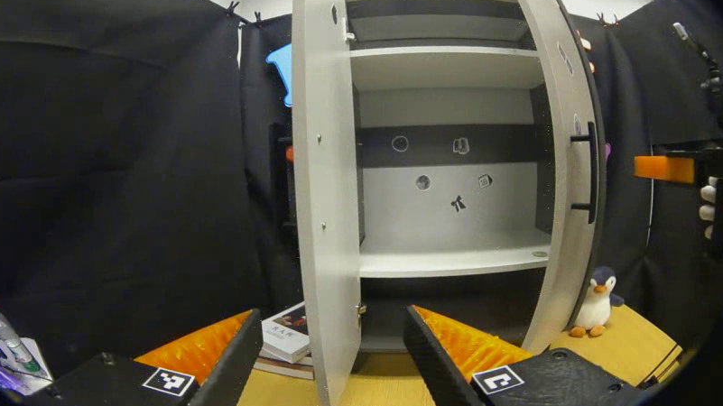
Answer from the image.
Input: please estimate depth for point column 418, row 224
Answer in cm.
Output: 74.4 cm
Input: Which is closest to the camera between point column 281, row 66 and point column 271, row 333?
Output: point column 271, row 333
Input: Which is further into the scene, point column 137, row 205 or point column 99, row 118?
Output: point column 137, row 205
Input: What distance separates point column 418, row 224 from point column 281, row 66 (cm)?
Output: 87.0 cm
